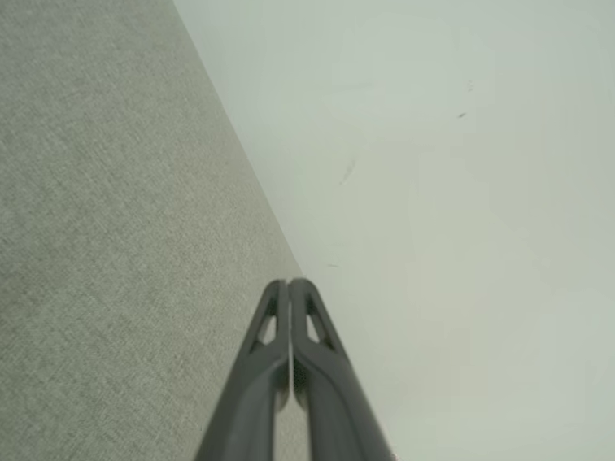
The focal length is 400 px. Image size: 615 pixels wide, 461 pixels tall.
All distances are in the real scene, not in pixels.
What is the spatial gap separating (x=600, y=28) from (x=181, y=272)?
0.590 meters

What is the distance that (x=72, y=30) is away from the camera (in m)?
0.200

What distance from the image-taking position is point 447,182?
2.067 ft

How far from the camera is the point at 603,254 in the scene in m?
0.665

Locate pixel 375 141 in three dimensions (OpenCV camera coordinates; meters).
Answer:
(0.099, -0.131, 0.603)

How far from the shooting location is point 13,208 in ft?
0.455

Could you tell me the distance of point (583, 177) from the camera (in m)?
0.609

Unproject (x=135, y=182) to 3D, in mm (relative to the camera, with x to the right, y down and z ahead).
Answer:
(-91, -26, 207)

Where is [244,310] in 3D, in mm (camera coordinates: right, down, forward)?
(-45, 57, 277)

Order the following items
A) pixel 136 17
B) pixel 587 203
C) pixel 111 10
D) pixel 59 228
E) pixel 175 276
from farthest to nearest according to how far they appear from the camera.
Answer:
pixel 587 203 > pixel 136 17 > pixel 111 10 > pixel 175 276 > pixel 59 228

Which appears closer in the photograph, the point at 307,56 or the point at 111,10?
the point at 111,10

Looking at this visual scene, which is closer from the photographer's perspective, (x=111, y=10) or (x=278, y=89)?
(x=111, y=10)

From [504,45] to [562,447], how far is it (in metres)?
0.890

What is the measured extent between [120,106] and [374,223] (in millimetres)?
502

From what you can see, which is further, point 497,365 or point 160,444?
point 497,365

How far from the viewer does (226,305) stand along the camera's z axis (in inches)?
10.12

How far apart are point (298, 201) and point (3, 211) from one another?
0.528 metres

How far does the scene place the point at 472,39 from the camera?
21.08 inches

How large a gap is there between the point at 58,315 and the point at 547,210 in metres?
0.684

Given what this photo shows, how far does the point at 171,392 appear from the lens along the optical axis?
7.31 inches

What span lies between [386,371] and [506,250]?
1.141ft

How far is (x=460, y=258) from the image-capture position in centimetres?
69.3

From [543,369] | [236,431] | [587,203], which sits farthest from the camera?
[543,369]
